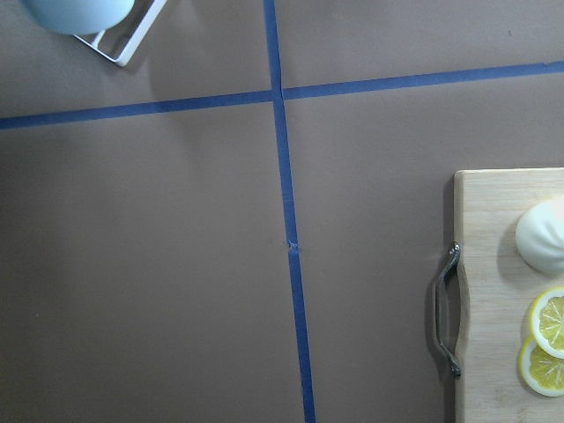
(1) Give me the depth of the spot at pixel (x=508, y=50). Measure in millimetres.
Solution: The z-distance from the camera to the spot at pixel (x=508, y=50) is 353 millimetres.
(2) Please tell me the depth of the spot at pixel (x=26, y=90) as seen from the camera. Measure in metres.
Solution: The range from the camera to the spot at pixel (x=26, y=90) is 0.361 metres.
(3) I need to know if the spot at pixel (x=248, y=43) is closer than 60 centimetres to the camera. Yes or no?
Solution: yes
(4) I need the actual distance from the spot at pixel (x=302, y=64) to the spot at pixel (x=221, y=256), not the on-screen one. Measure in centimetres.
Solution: Straight-line distance, the spot at pixel (x=302, y=64) to the spot at pixel (x=221, y=256): 18.3 centimetres.
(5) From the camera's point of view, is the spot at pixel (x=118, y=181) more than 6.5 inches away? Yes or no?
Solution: yes
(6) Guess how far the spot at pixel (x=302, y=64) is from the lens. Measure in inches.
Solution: Relative to the camera, the spot at pixel (x=302, y=64) sits at a depth of 14.0 inches.
